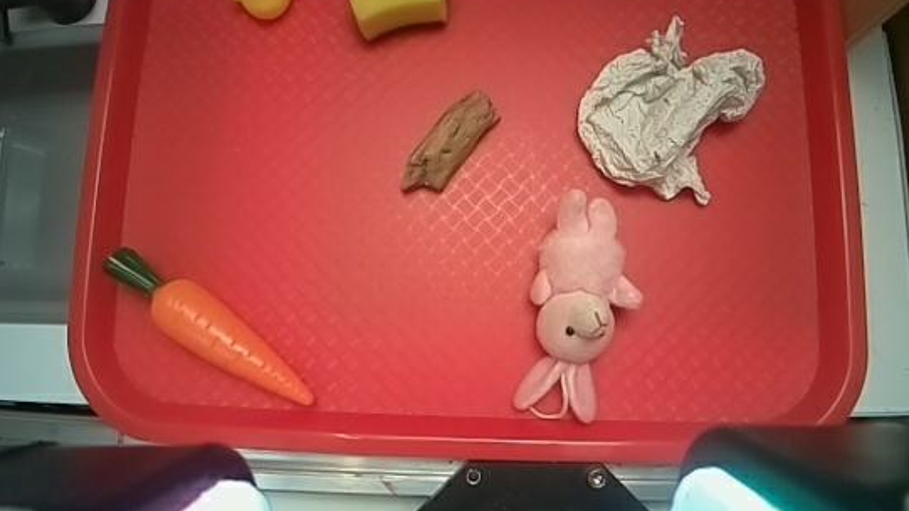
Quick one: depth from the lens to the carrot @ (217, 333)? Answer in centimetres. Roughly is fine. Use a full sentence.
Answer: The range from the camera to the carrot @ (217, 333) is 27 cm.
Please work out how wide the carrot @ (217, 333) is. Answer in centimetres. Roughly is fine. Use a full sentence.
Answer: The width across the carrot @ (217, 333) works out to 3 cm.
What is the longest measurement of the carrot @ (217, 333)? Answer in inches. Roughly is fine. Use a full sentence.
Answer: Judging from the image, the carrot @ (217, 333) is about 5 in long.
